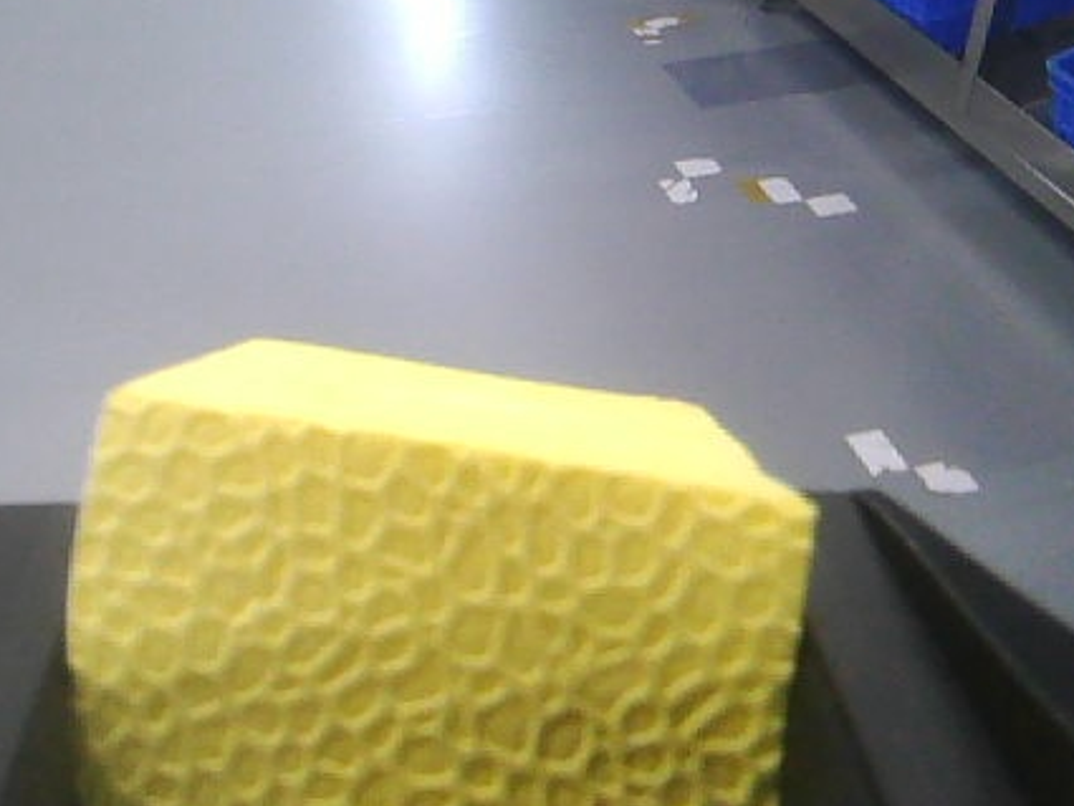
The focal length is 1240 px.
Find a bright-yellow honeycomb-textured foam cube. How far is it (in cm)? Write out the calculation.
Position in the image: (420, 625)
Edges: (69, 615), (799, 615)
Size in pixels = 799 − 69 = 730 px
True size ≈ 5.2 cm
Depth = focal length × true size ÷ size in pixels = 1240 × 5.2 ÷ 730 = 8.8 cm
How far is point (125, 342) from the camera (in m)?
1.72
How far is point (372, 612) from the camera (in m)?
0.09
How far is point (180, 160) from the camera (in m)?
2.09
